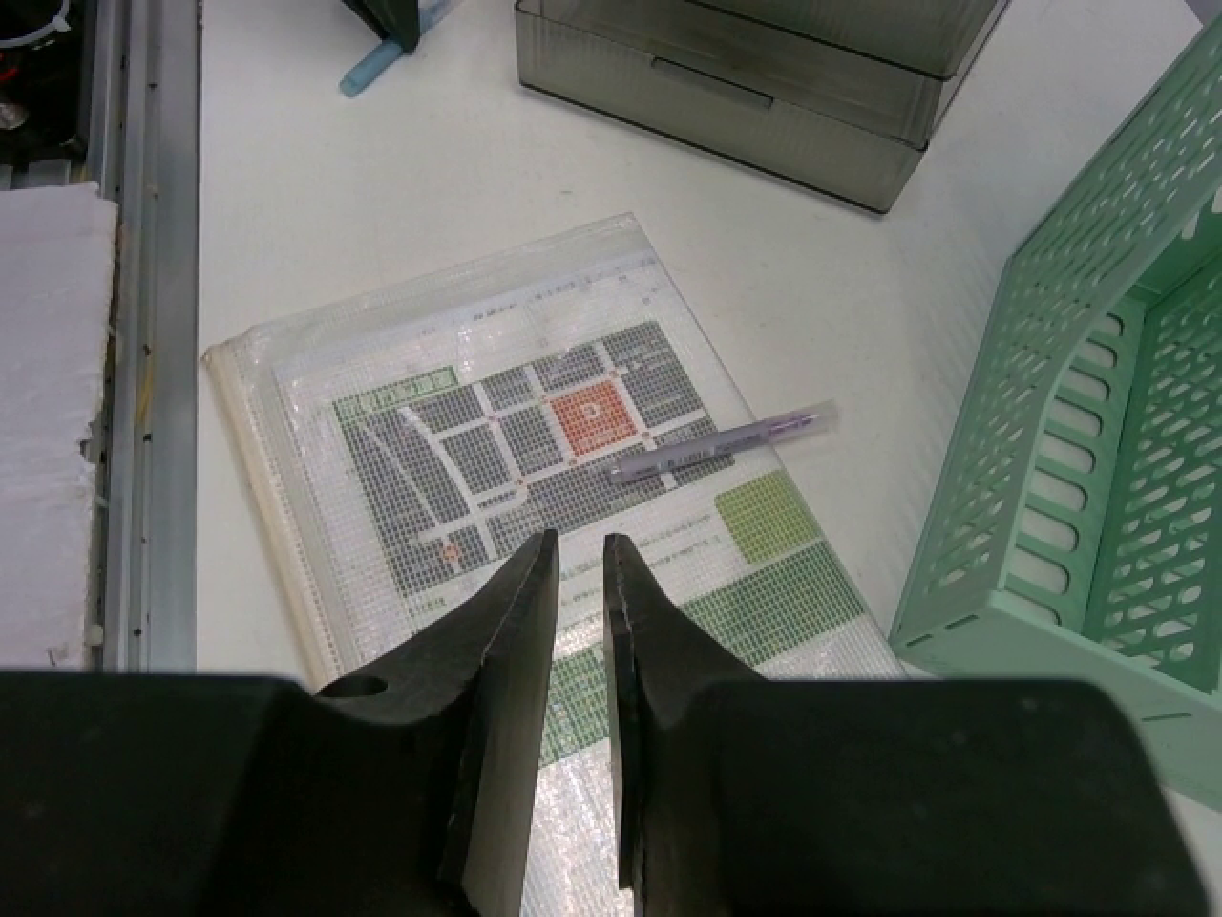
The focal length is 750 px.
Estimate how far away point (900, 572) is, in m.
0.354
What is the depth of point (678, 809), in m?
0.046
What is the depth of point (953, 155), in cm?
47.1
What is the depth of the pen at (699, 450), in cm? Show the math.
True size ≈ 12.5 cm
Opposite edges: (609, 475), (838, 413)
Size in the image = √((838 - 609)² + (475 - 413)²) = 237 px
Distance from the camera = focal length × true size / size in the image = 750 × 12.5 / 237 = 39.6 cm
